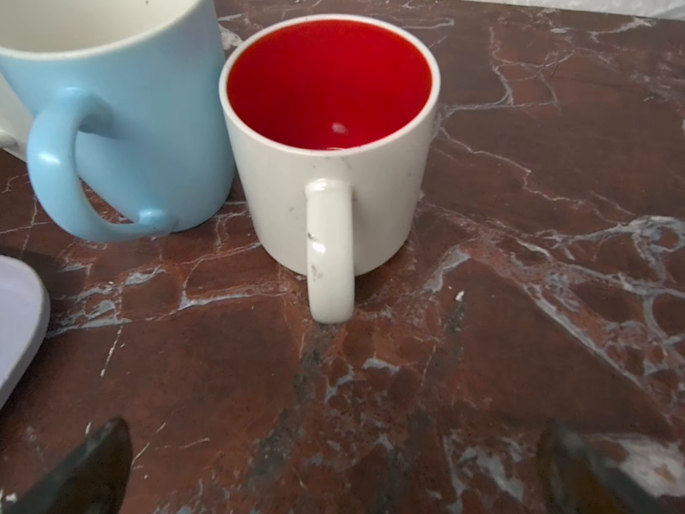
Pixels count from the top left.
A gripper closing on the white mug at (329, 84) needs an opening of about 0.074 meters.
Seen from the camera, the white mug at (329, 84) lies at a depth of 0.198 meters.
From the viewpoint of this photo, the light blue mug at (98, 29) is 0.187 meters away.
